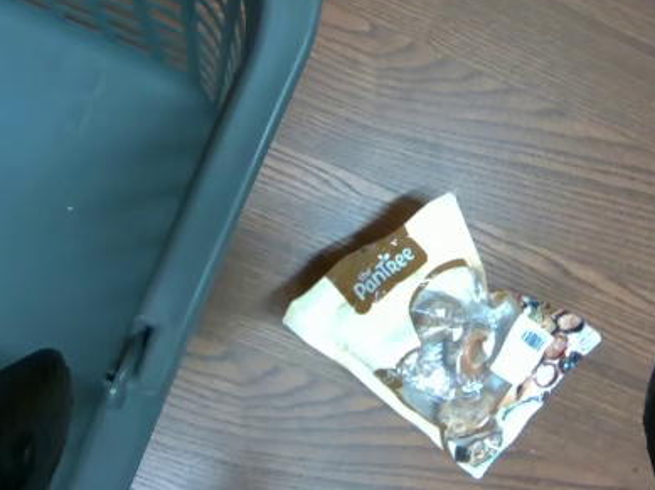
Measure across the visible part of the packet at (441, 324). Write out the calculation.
Actual span ≈ 19.4 cm
Opposite edges: (359, 251), (536, 409)
Apparent span = sqrt((536 - 359)^2 + (409 - 251)^2) = 237 px
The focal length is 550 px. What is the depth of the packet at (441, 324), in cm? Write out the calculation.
Depth = focal length * actual span / apparent span = 550 * 19.4 / 237 = 45.0 cm
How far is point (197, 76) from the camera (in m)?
0.385
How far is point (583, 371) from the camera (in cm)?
46.5
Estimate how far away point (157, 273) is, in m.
0.149
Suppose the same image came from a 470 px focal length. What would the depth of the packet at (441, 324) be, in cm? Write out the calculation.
Depth = focal length * actual span / apparent span = 470 * 19.4 / 237 = 38.5 cm
